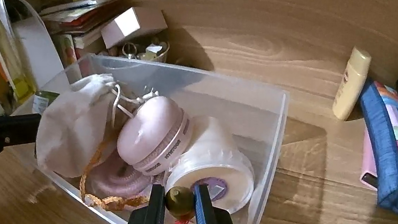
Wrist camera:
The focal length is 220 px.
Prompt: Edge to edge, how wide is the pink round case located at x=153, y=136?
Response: 4 centimeters

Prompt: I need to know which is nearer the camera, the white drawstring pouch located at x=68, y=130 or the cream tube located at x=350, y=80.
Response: the white drawstring pouch

